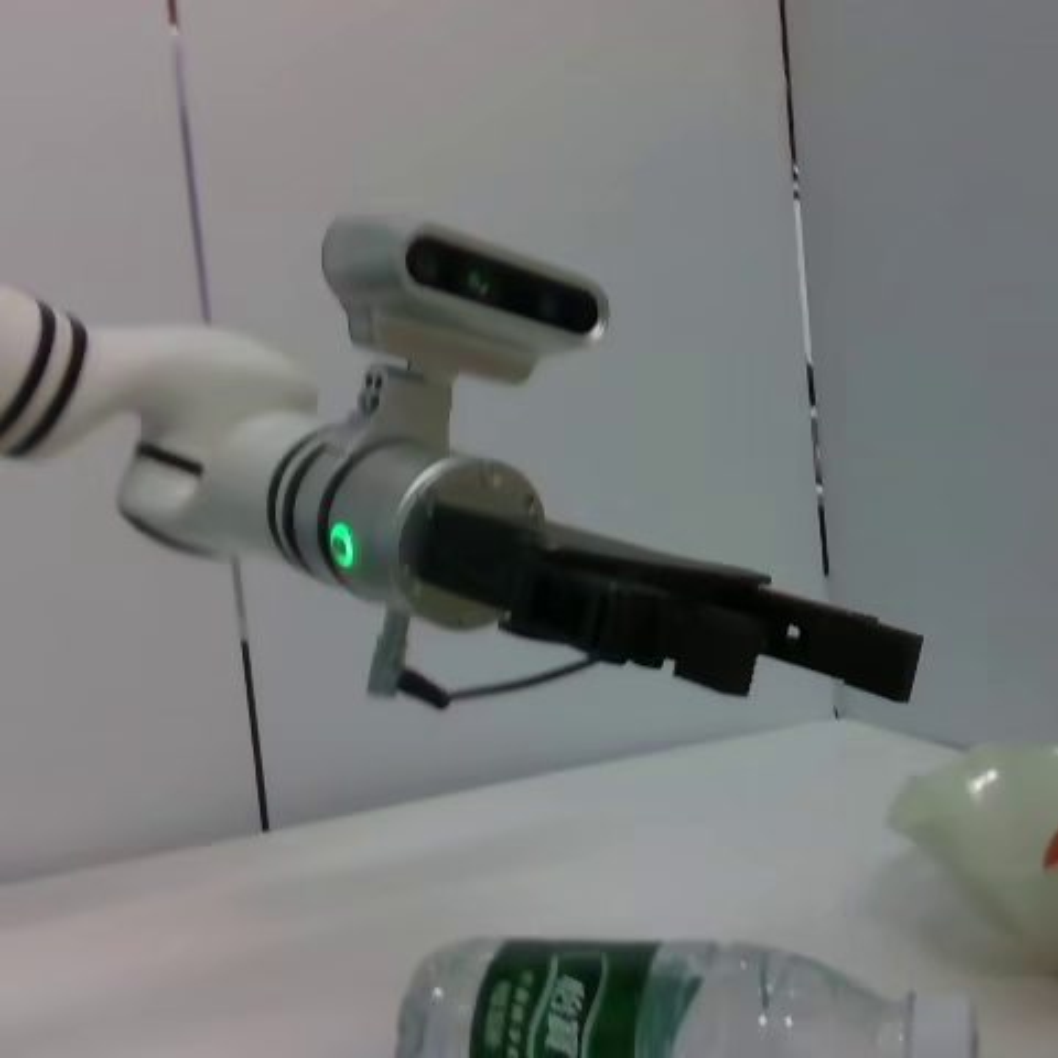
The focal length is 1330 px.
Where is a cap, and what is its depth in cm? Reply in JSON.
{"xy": [942, 1019], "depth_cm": 38.9}
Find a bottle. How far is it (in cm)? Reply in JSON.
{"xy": [488, 997], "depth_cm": 41.0}
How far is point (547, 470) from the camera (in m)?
0.902
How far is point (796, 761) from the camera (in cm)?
87.4
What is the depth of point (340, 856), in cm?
75.4
